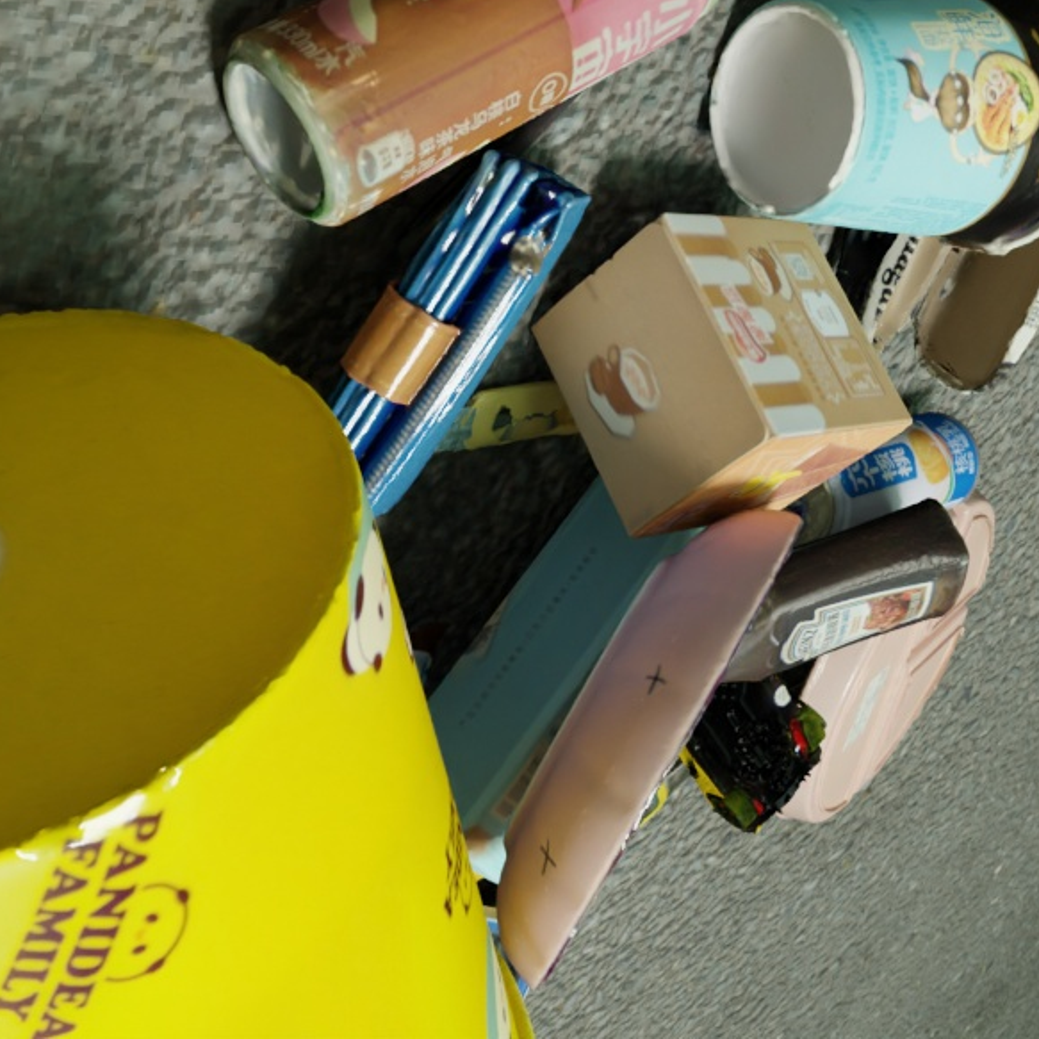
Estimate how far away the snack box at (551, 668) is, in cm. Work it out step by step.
Endpoints: (690, 529), (487, 881)
Physical span ≈ 17.1 cm
Span in the image = √((690 - 487)² + (881 - 529)²) = 406 px
Focal length ≈ 1640 px
Distance from the camera = focal length × physical span / span in the image = 1640 × 17.1 / 406 = 69.1 cm
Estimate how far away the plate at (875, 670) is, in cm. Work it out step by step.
Endpoints: (993, 506), (779, 816)
Physical span ≈ 22.2 cm
Span in the image = √((993 - 779)² + (816 - 506)²) = 377 px
Distance from the camera = focal length × physical span / span in the image = 1640 × 22.2 / 377 = 96.6 cm
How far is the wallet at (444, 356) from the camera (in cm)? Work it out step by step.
Endpoints: (587, 193), (370, 516)
Physical span ≈ 12.6 cm
Span in the image = √((587 - 370)² + (516 - 193)²) = 389 px
Distance from the camera = focal length × physical span / span in the image = 1640 × 12.6 / 389 = 53.1 cm
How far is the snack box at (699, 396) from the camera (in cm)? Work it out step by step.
Endpoints: (646, 225), (788, 507)
Physical span ≈ 11.8 cm
Span in the image = √((788 - 646)² + (507 - 225)²) = 316 px
Distance from the camera = focal length × physical span / span in the image = 1640 × 11.8 / 316 = 61.2 cm
